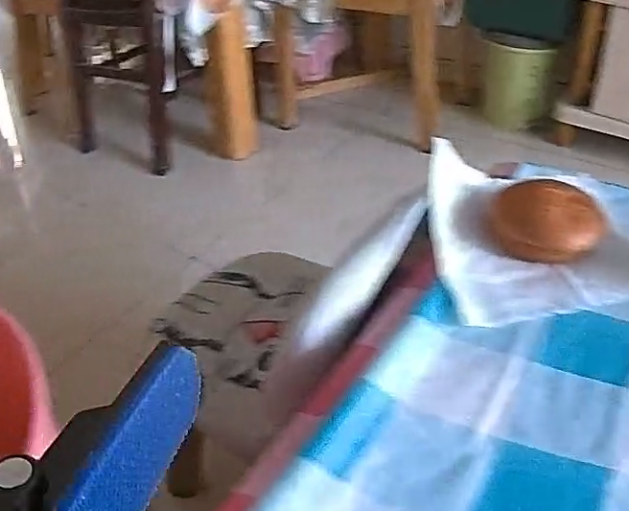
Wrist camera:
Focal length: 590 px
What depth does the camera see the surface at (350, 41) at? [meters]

Roughly 1.88 m

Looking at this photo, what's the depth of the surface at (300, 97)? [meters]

Roughly 1.67 m

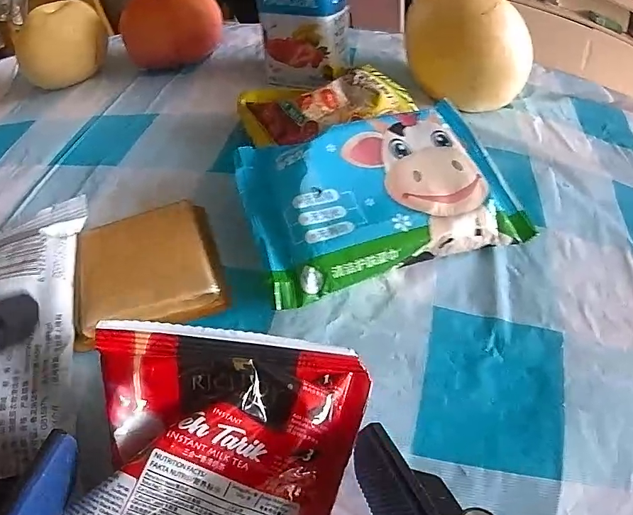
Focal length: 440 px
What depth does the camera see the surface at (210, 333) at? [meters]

Roughly 0.11 m

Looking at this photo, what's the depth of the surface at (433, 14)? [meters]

Roughly 0.22 m

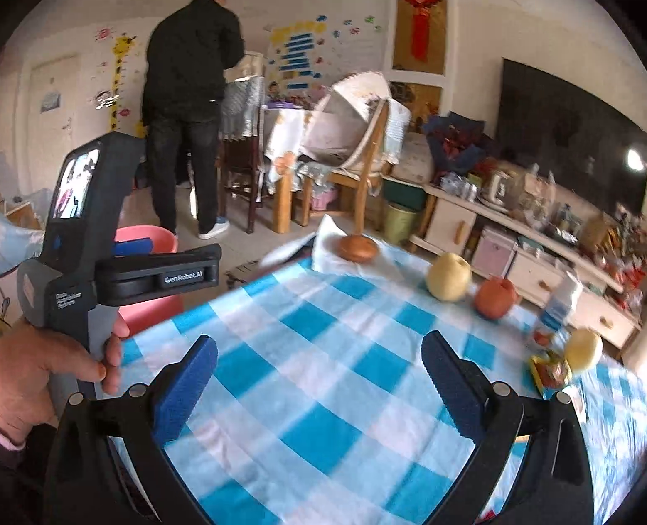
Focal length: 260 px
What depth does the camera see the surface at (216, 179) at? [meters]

Roughly 1.28 m

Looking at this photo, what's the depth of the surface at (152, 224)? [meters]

Roughly 1.53 m

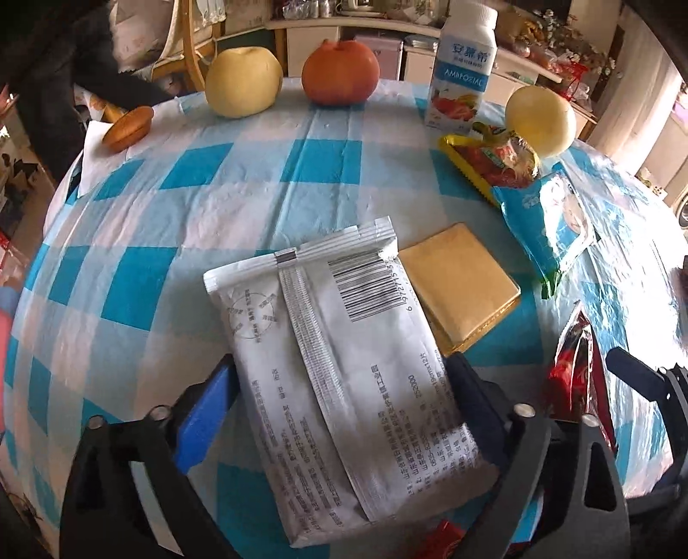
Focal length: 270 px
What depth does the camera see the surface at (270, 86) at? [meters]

Roughly 0.19 m

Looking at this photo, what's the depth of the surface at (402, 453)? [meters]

Roughly 0.08 m

